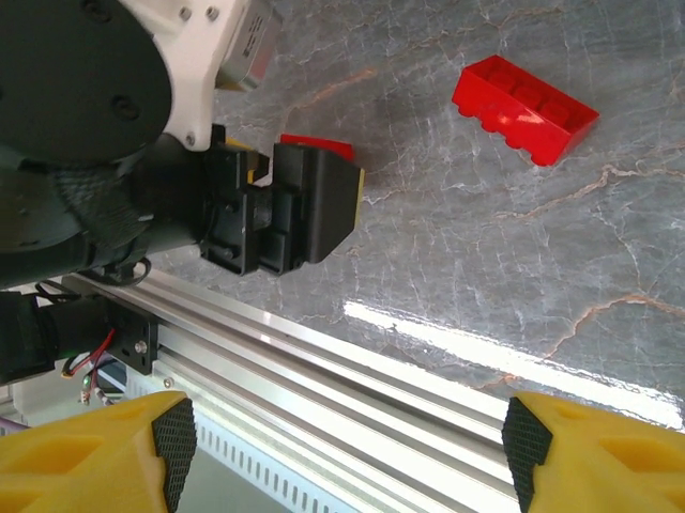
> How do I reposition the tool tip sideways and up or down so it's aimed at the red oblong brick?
8.4 centimetres right / 4.8 centimetres up.
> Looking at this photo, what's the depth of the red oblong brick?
Roughly 19.7 centimetres.
